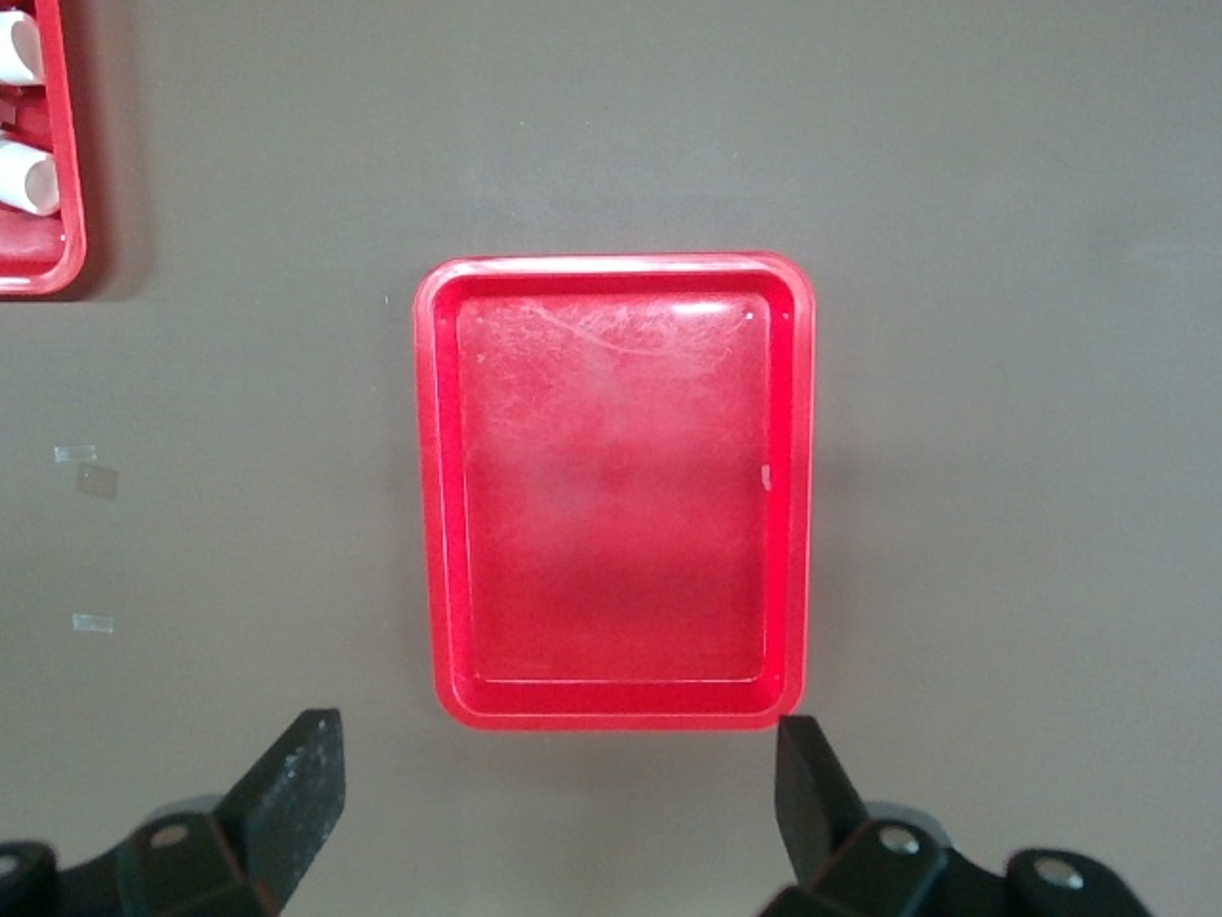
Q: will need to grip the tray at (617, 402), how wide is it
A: Approximately 26.6 centimeters
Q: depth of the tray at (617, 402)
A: Approximately 52.5 centimeters
